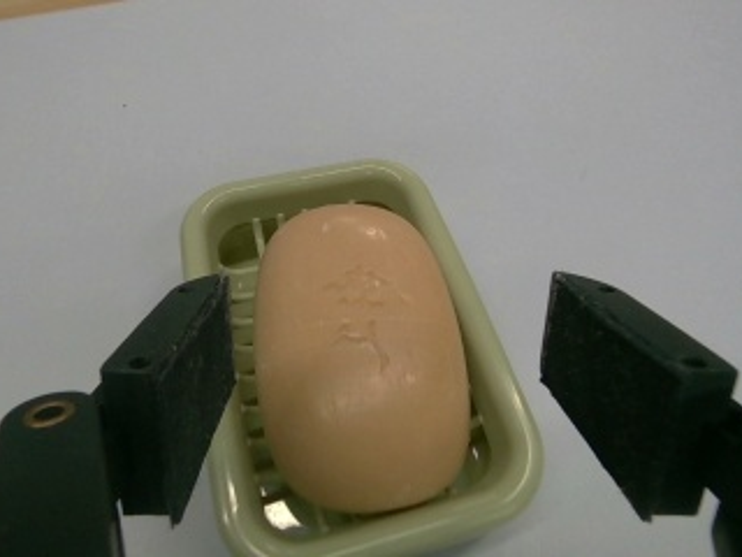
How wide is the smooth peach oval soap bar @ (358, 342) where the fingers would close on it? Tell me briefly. roughly 2.1 in
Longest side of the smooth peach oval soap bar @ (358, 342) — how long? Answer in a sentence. I make the smooth peach oval soap bar @ (358, 342) about 3.3 in.
